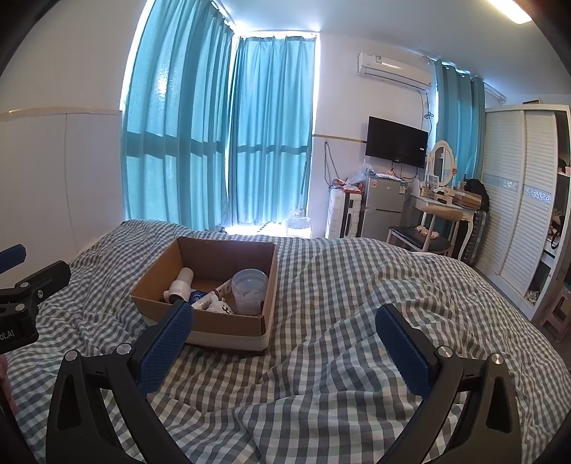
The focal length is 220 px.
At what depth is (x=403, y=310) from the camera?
0.28 metres

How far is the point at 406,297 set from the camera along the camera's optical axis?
12.59 inches

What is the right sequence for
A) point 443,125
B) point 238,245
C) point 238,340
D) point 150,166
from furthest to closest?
point 443,125 → point 150,166 → point 238,245 → point 238,340

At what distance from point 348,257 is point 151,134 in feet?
4.13

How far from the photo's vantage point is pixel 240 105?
2085mm

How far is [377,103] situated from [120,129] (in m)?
2.30

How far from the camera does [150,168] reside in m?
1.10

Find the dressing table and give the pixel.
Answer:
[446, 208]

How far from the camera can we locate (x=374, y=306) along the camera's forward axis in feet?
1.04

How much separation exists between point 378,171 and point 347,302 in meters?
2.12

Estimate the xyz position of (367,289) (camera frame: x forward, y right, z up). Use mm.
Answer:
(380, 150, -90)

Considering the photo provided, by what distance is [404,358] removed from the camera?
72 millimetres

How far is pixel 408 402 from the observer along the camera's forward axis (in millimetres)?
141

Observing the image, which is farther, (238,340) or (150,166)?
(150,166)

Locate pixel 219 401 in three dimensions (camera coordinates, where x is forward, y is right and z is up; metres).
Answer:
(0.229, -0.089, -0.218)

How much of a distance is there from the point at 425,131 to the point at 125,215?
2.79 metres

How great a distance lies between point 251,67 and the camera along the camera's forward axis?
1922 millimetres

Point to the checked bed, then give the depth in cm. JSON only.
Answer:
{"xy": [357, 286], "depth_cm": 40.0}

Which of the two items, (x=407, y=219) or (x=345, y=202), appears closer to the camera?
(x=345, y=202)
